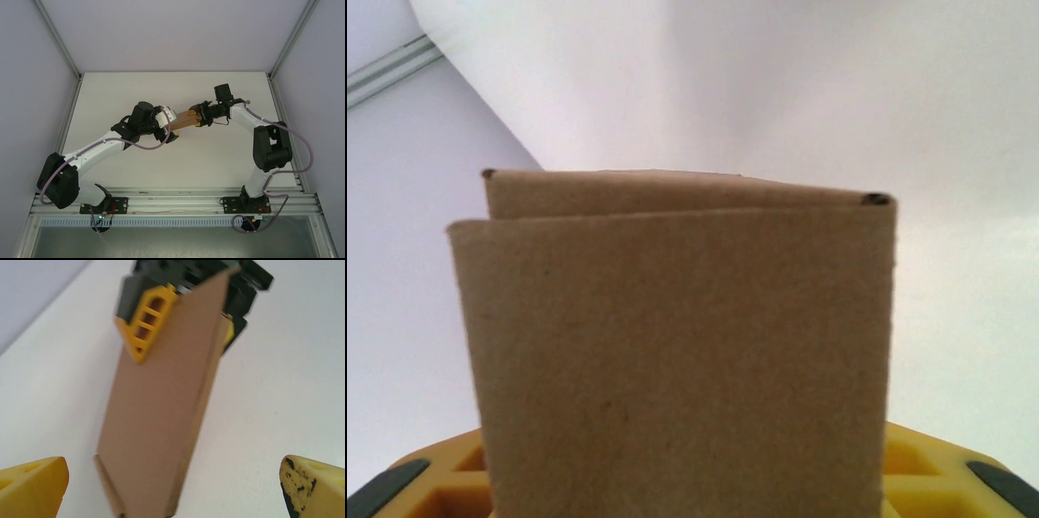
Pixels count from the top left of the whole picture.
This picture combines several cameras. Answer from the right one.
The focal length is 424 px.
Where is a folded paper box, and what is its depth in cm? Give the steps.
Pixel: (671, 356)
Opposite edges: (468, 343), (888, 348)
Size in the image = sqrt((888 - 468)**2 + (348 - 343)**2) = 420 px
Actual size ~ 5.0 cm
Depth = focal length * actual size / size in the image = 424 * 5.0 / 420 = 5.0 cm
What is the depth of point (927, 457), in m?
0.06
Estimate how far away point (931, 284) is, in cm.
20.1
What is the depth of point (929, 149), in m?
0.15
